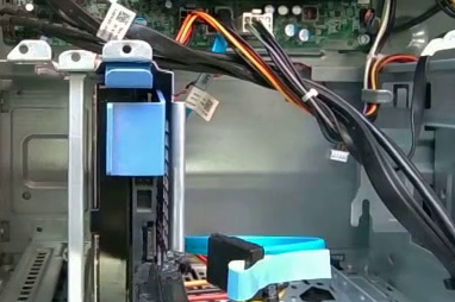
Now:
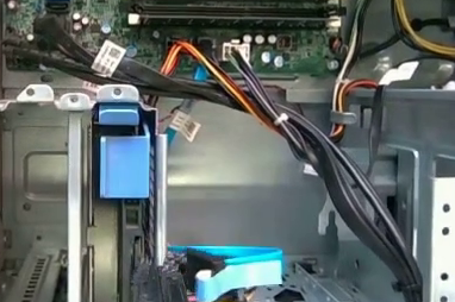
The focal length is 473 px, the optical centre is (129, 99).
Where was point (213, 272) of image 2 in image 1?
[249, 263]
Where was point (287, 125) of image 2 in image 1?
[317, 101]
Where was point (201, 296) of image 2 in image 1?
[234, 292]
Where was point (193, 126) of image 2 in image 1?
[210, 104]
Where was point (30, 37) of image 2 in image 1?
[29, 7]
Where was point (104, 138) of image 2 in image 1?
[111, 104]
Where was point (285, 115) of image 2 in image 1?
[314, 91]
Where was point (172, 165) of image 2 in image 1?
[185, 151]
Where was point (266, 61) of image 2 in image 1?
[290, 34]
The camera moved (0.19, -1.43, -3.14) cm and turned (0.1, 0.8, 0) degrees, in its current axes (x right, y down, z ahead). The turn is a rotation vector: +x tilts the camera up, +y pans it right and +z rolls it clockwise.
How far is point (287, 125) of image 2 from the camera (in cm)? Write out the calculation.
Match in image 1: (317, 101)
Lens distortion: small
Corrected for the turn = (317, 101) rotated by (-0.1, -0.8, 0) degrees = (309, 102)
Shift in y = 102 − 125 = -23 px
Pixels from centre = 102 − 99 = 3 px
Depth = (focal length × move down − pixels from centre × move ahead) ÷ shift = (473 × (-1.43) − 3 × (-3.14)) ÷ (-23) = (-676.39 − (-9.42)) ÷ (-23) = -666.97 ÷ (-23) = 29.0 cm
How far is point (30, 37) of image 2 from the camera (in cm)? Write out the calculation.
Match in image 1: (29, 7)
Lens distortion: small
Corrected for the turn = (29, 7) rotated by (-0.1, -0.8, 0) degrees = (22, 8)
Shift in y = 8 − 37 = -29 px
Pixels from centre = 8 − 99 = -91 px
Depth = (focal length × move down − pixels from centre × move ahead) ÷ shift = (473 × (-1.43) − (-91) × (-3.14)) ÷ (-29) = (-676.39 − 285.74) ÷ (-29) = -962.13 ÷ (-29) = 33.2 cm
